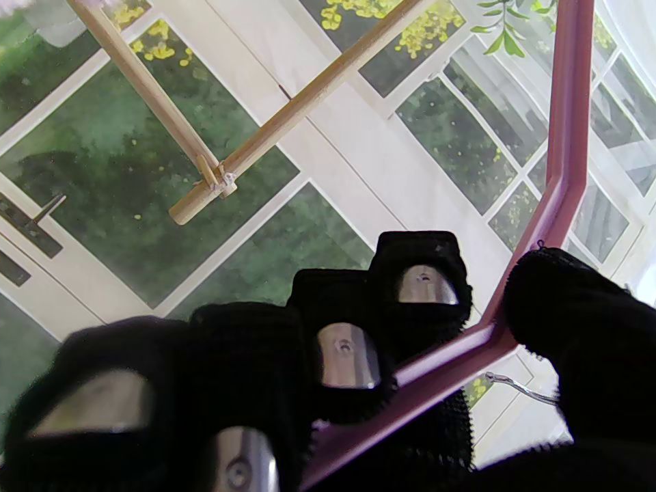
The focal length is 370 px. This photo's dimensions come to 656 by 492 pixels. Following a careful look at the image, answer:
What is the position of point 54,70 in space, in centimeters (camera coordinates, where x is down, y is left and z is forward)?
(-16.6, 25.7, 34.7)

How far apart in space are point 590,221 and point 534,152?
0.514ft

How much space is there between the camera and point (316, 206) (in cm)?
40.9

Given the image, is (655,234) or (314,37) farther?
(655,234)

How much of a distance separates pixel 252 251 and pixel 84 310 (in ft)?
0.582

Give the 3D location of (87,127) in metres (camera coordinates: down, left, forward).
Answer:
(-0.114, 0.232, 0.357)

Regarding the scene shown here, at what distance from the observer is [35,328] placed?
1.197ft

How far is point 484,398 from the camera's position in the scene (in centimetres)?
48.6

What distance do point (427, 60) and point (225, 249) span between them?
324 millimetres

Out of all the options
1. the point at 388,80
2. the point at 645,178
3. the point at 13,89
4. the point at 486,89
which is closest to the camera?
the point at 13,89

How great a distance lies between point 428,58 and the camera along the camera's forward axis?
448 mm

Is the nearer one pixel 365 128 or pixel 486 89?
pixel 365 128

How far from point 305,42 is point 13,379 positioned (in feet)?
1.508

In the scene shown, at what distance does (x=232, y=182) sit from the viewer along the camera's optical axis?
271mm

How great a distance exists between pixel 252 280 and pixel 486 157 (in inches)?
12.58

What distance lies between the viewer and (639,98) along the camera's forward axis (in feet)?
1.884

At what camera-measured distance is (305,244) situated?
1.349 ft

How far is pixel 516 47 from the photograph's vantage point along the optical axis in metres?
0.492

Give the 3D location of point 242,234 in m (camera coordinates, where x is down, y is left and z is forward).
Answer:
(-0.012, 0.091, 0.397)

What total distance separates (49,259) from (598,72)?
741mm

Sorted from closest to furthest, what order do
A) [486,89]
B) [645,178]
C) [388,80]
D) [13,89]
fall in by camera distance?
[13,89], [388,80], [486,89], [645,178]

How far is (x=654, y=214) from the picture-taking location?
1.899ft

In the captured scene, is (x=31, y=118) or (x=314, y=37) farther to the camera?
(x=314, y=37)
